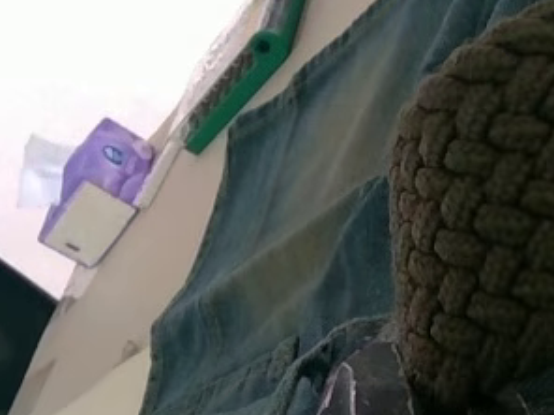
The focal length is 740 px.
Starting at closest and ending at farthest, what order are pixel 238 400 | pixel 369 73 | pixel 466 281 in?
pixel 466 281 < pixel 238 400 < pixel 369 73

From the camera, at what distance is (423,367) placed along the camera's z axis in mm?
74

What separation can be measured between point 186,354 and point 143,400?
0.043m

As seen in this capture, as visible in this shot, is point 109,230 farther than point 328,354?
Yes

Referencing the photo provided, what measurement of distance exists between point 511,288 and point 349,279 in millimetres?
187

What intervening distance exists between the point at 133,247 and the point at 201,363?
1.089 feet

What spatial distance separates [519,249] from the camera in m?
0.070

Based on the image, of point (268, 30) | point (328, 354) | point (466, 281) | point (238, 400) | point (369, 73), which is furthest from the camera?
point (268, 30)

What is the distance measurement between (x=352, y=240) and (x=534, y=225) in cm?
19.4

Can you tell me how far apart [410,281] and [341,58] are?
35.8 cm

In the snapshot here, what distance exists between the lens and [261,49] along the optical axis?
0.560 metres

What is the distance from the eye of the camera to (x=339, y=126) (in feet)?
1.202

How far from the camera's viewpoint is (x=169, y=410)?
14.26 inches

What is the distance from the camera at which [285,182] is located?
1.288ft

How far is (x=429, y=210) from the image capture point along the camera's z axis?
3.00 inches

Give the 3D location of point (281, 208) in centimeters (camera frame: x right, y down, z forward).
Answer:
(0.3, 0.1, 37.7)

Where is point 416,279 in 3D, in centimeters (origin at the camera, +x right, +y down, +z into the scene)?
(1.5, 0.8, 7.6)

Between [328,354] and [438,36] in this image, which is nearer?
[328,354]

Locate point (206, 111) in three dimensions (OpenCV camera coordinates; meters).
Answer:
(-0.055, -0.076, 0.617)

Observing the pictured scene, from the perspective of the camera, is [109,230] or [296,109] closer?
[296,109]

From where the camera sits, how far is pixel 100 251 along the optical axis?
775 millimetres

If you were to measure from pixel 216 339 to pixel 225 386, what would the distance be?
1.74 inches

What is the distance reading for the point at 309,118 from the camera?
415 millimetres
